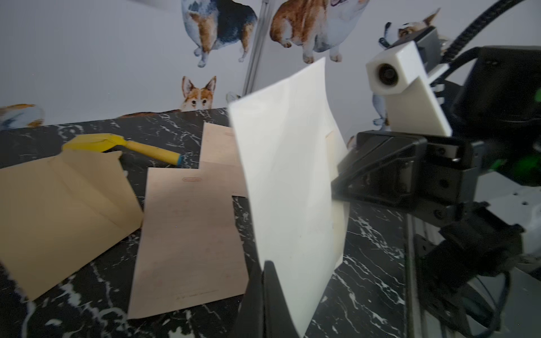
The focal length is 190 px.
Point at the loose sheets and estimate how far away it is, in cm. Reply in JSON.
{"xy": [190, 228], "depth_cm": 29.8}
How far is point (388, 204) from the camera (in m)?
0.17
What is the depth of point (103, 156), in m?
0.30
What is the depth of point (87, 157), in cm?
31.1
